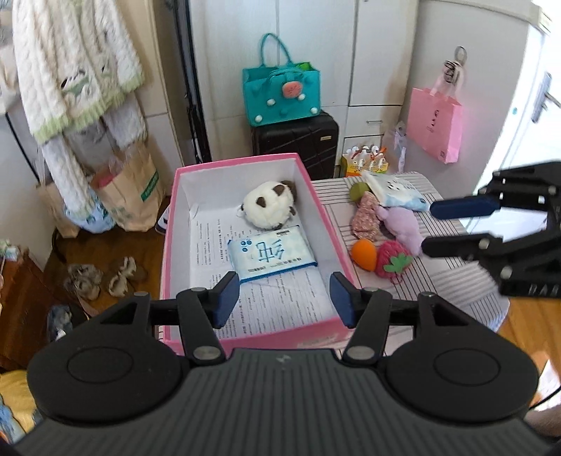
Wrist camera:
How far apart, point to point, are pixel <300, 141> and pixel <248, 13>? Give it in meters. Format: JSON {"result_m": 0.575}
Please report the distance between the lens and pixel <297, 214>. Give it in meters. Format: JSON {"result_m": 0.470}
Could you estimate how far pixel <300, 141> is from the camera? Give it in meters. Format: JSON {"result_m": 1.012}
